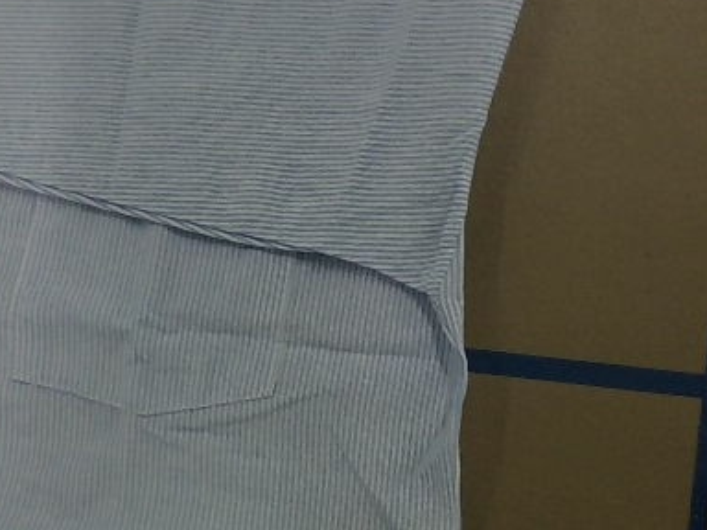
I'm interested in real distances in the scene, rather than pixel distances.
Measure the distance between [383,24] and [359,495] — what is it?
0.198 metres

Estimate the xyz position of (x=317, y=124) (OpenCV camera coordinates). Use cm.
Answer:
(-1.5, -5.9, 36.5)

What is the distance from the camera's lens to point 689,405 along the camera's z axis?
1.136ft

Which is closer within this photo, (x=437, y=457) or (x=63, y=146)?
(x=437, y=457)

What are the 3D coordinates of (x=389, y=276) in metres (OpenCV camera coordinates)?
(0.015, 0.005, 0.355)

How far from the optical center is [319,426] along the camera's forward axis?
349 millimetres

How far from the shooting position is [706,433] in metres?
0.345

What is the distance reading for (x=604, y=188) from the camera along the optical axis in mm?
359

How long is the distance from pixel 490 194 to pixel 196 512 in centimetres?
18.1

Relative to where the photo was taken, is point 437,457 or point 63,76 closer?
point 437,457

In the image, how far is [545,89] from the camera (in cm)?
36.5

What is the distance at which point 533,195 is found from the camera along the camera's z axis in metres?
0.360

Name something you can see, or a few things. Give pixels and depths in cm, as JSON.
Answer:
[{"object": "chest pocket", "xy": [148, 374], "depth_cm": 35.4}]

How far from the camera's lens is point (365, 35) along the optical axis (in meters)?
0.368

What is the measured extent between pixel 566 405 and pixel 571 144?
0.360ft

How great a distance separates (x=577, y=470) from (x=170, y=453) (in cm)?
16.9

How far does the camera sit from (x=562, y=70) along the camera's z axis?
0.366 meters
